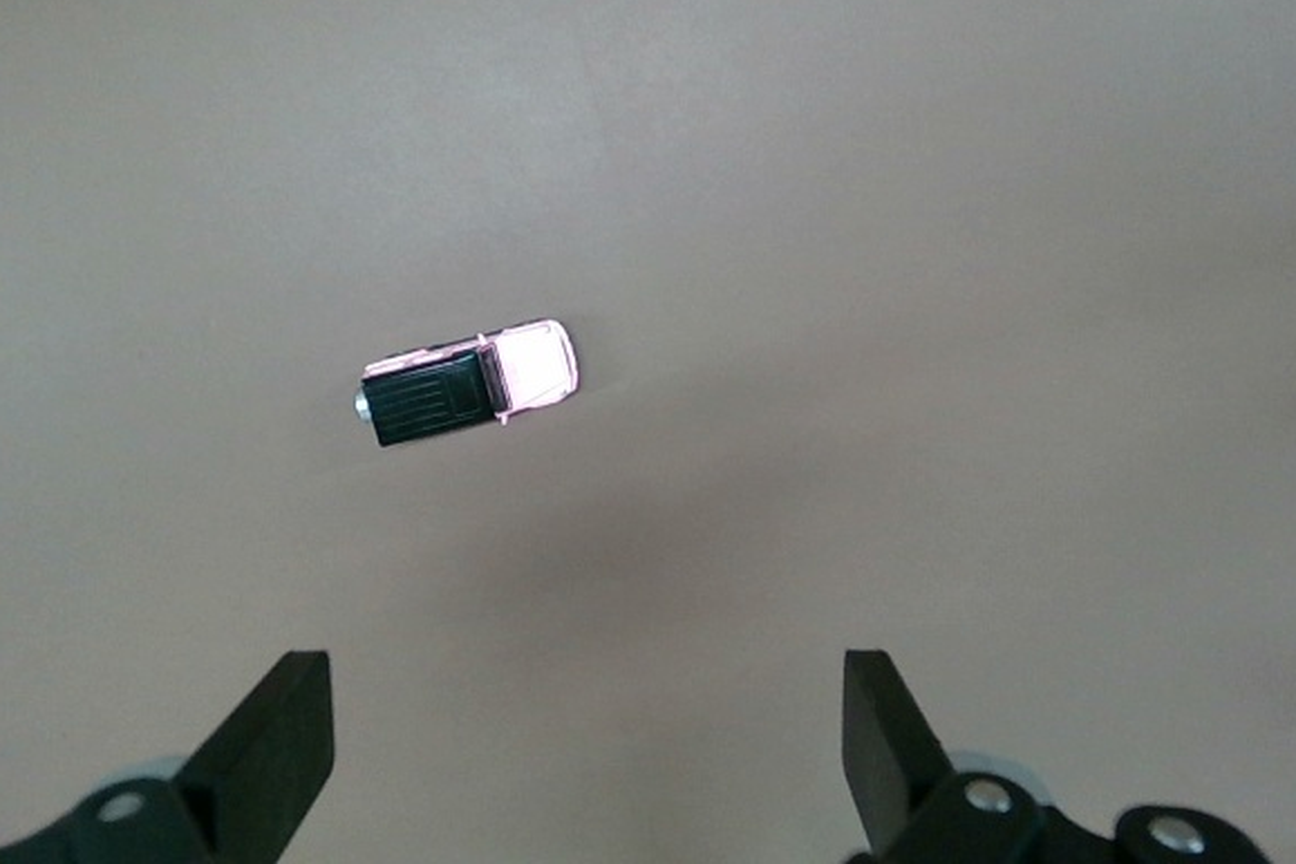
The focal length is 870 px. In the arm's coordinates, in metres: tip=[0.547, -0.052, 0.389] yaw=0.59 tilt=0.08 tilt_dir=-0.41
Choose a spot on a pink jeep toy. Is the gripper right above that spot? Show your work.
Pink jeep toy: at (473, 388)
Spot straight below the gripper: (603, 340)
Offset right in the picture ≈ -0.076 m
Offset up in the picture ≈ -0.019 m
Picture right, in the arm's axes = (cos(yaw), sin(yaw)) = (cos(0.59), sin(0.59)) = (0.831, 0.556)
Picture up, in the arm's axes = (-sin(yaw), cos(yaw)) = (-0.556, 0.831)
Move = offset right × picture right + offset up × picture up = -0.076 × (0.831, 0.556) + (-0.019) × (-0.556, 0.831) = (-0.053, -0.058) m
New position = tip + move = (0.547, -0.052) + (-0.053, -0.058) = (0.494, -0.110) m
Length of the move = √((-0.053)² + (-0.058)²) = 0.079 m
Lined up (within 0.02 m)? 0.079 ≥ 0.02, so no
